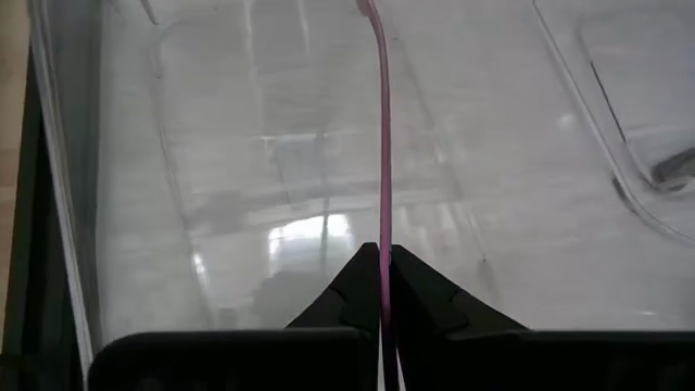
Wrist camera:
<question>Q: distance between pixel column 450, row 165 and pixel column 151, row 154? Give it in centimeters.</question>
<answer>18.4 centimeters</answer>
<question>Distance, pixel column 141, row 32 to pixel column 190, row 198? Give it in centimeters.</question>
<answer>Estimated: 10.6 centimeters.</answer>
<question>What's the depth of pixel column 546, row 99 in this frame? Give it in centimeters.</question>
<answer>29.5 centimeters, roughly.</answer>
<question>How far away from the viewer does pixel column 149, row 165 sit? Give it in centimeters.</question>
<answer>Its depth is about 18.4 centimeters.</answer>
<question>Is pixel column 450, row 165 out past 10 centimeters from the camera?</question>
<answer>Yes.</answer>
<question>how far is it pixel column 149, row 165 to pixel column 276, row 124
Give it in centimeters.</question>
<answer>Around 7.3 centimeters.</answer>
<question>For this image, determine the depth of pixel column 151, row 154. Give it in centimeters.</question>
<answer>Around 18.6 centimeters.</answer>
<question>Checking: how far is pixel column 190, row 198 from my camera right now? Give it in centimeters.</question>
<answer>18.5 centimeters from the camera.</answer>
